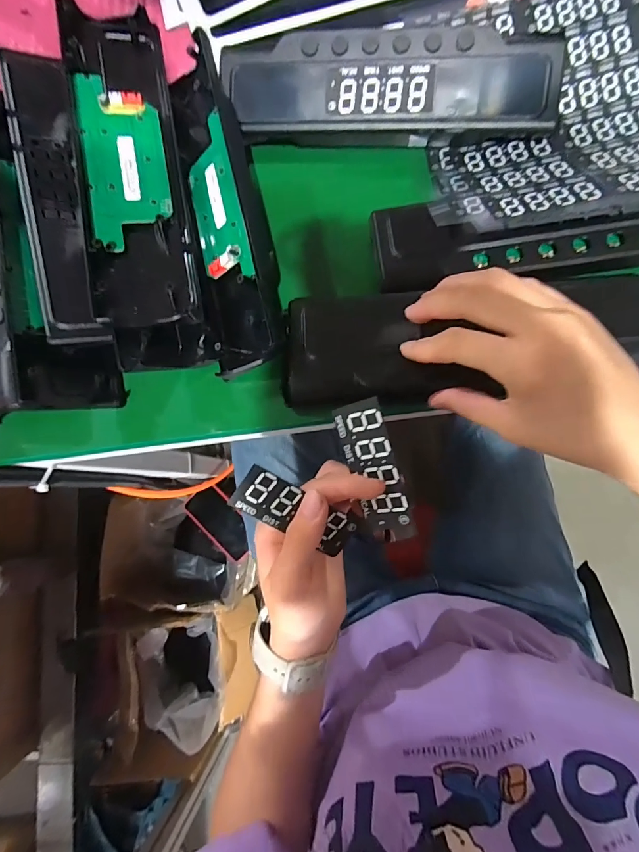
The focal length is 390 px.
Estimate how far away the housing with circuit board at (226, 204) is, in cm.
29.0
